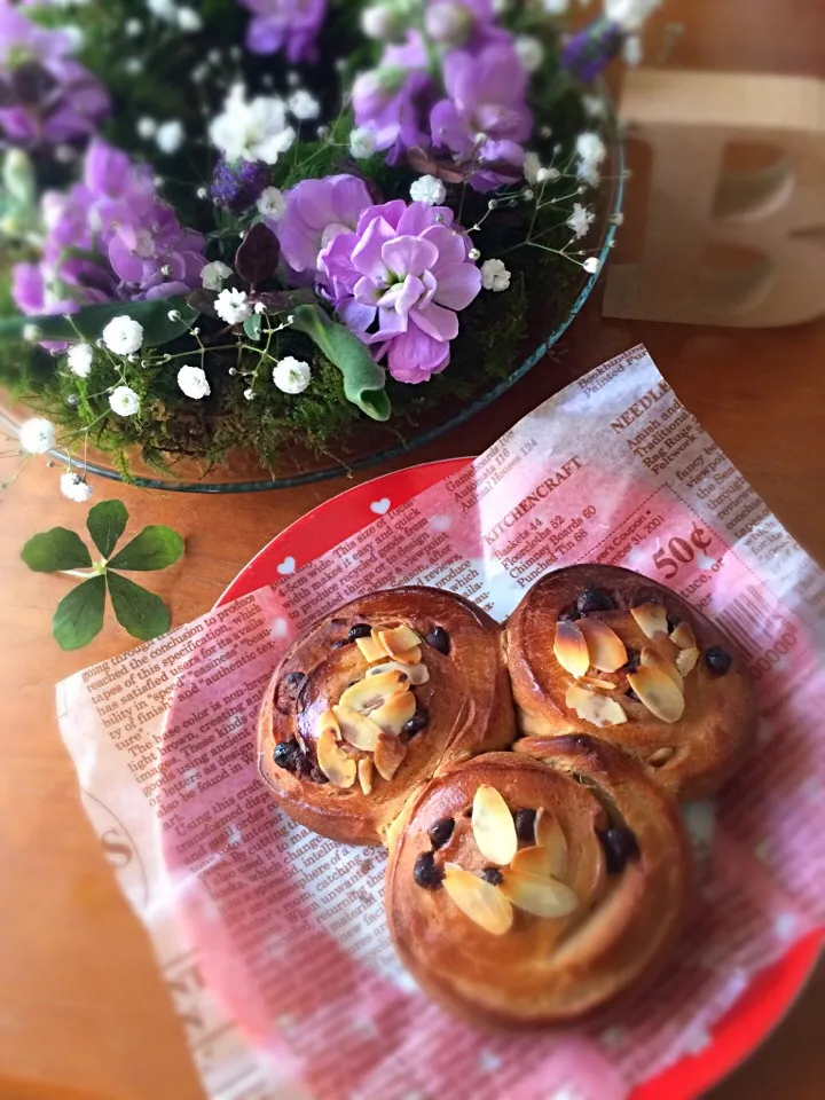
The sliced almond topping at [494, 826] is at a depth of three hundred twelve millimetres.
The chocolate chip bun at [537, 882] is at a depth of three hundred five millimetres.
The green leaf at [347, 360] is at a depth of three hundred forty millimetres.
Pixel [716, 243] is at a depth of three hundred ninety-six millimetres.
Pixel [212, 345] is at a depth of three hundred sixty-five millimetres.
